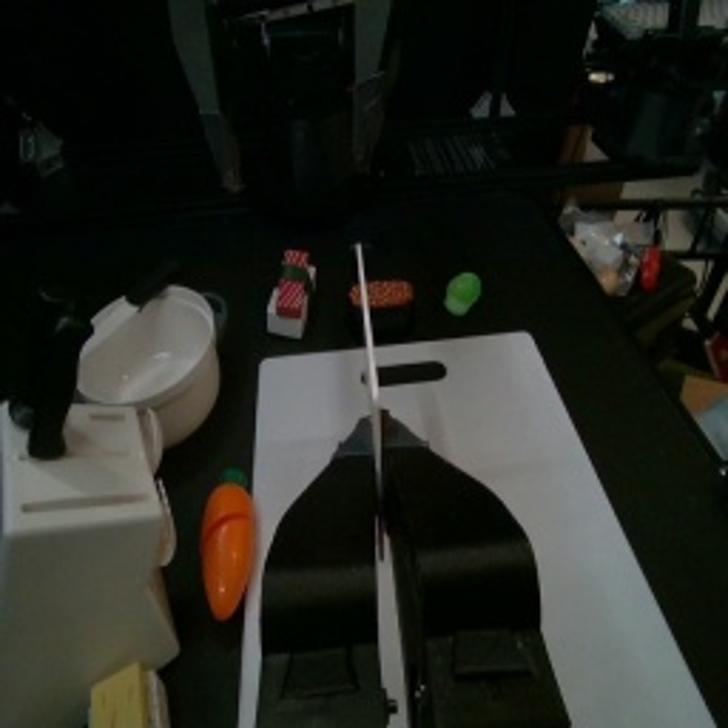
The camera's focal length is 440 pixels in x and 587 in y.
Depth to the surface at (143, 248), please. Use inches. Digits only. 25
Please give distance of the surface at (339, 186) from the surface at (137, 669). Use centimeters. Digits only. 55
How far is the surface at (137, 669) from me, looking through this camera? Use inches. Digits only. 11
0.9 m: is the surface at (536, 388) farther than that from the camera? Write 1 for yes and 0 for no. 0
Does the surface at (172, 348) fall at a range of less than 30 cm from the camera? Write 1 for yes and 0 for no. 0
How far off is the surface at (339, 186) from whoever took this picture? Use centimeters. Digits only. 68
